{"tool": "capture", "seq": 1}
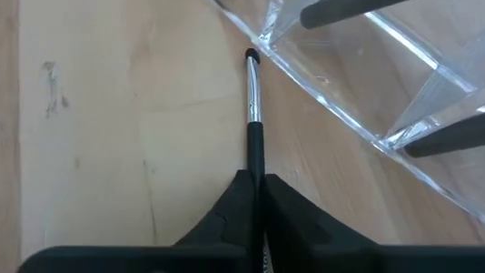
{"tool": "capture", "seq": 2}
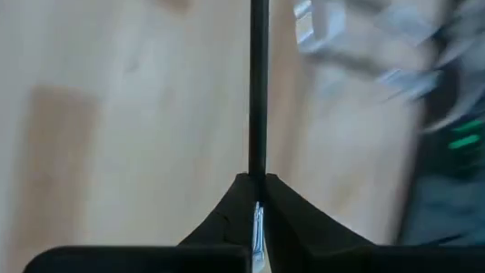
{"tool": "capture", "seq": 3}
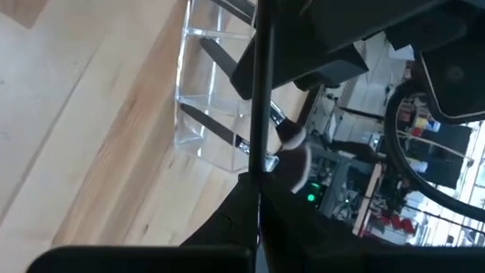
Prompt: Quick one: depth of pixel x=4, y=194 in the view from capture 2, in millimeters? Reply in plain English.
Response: 164 mm or so.

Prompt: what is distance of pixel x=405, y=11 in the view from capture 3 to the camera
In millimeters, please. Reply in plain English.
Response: Looks like 97 mm.

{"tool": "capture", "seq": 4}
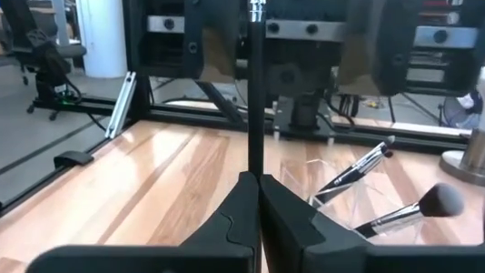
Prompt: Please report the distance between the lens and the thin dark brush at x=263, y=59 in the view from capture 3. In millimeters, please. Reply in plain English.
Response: Looks like 98 mm.

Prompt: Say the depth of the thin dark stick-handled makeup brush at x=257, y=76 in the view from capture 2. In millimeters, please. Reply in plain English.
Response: 102 mm.

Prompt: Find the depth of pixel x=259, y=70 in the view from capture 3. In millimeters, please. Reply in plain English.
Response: Roughly 100 mm.

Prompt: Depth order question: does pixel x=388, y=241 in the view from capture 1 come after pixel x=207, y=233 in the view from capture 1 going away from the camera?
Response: Yes.

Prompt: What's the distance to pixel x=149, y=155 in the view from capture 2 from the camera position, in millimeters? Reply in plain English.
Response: I'd say 218 mm.

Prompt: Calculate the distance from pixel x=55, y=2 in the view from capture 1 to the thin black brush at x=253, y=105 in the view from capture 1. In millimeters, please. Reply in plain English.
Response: Looks like 86 mm.

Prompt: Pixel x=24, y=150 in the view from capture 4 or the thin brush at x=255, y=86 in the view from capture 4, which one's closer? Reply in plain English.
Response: The thin brush at x=255, y=86 in the view from capture 4 is closer to the camera.

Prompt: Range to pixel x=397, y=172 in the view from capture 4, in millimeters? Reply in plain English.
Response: I'd say 503 mm.

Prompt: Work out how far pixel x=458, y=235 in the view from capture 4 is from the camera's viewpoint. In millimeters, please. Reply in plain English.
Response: I'd estimate 367 mm.

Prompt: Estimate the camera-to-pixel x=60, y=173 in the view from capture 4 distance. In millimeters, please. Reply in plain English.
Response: Looks like 430 mm.

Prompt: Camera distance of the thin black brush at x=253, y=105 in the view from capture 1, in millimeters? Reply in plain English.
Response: Around 107 mm.

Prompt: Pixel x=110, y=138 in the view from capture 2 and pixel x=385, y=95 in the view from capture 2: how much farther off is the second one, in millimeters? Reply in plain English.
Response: I'd say 235 mm.

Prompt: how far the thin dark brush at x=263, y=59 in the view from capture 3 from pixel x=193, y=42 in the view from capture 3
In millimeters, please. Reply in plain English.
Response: I get 220 mm.

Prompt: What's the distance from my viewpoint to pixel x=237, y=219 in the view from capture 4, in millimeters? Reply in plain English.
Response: The camera is 71 mm from pixel x=237, y=219 in the view from capture 4.

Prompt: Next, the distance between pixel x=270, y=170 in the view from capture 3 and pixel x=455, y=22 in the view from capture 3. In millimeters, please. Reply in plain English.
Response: It's about 218 mm.

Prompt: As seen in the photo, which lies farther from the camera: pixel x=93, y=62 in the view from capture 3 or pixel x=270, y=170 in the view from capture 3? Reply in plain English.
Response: Pixel x=270, y=170 in the view from capture 3 is deeper.

